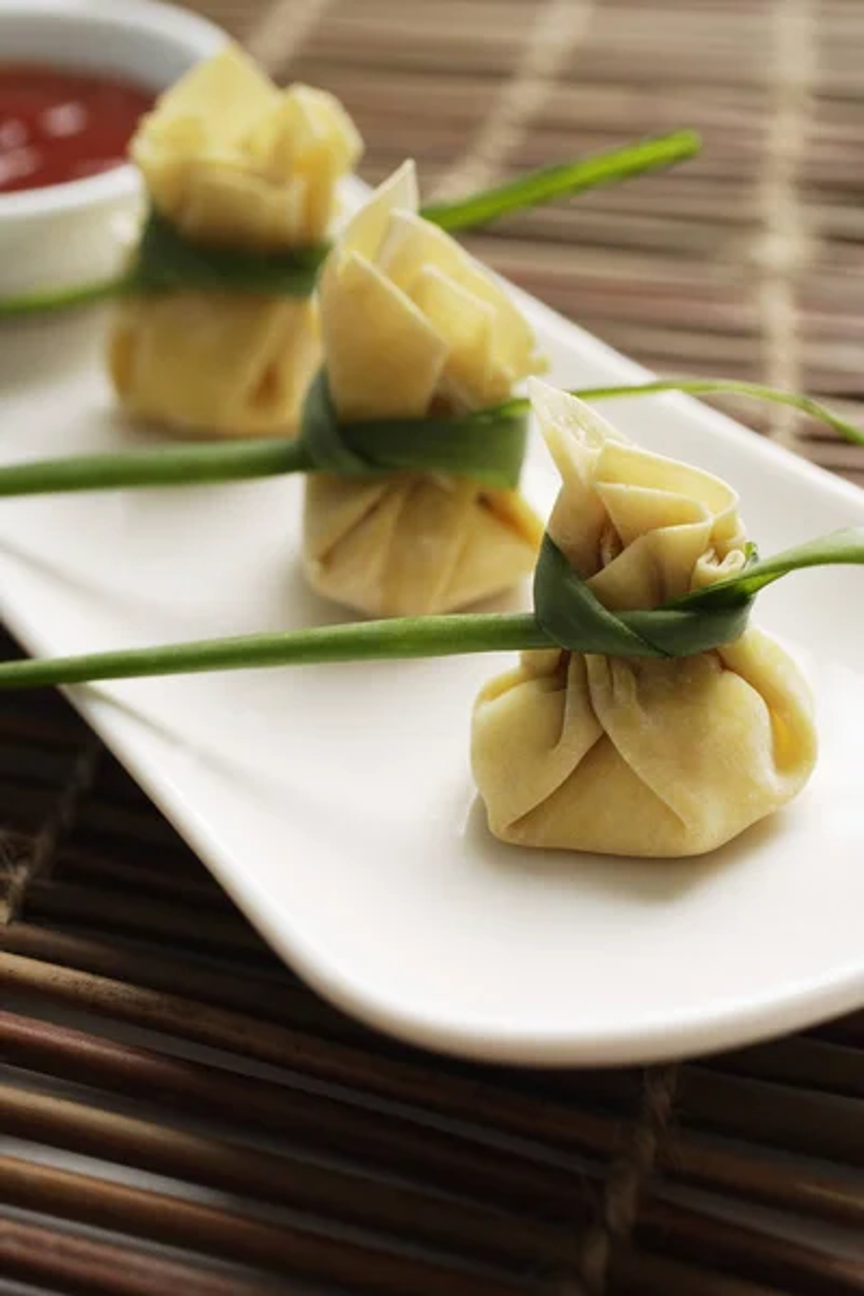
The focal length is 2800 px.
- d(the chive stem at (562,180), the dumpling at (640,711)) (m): 0.104
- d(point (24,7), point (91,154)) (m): 0.052
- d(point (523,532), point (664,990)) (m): 0.098
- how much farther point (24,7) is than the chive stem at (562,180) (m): 0.111
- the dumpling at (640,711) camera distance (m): 0.358
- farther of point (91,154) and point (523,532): point (91,154)
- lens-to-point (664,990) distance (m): 0.331
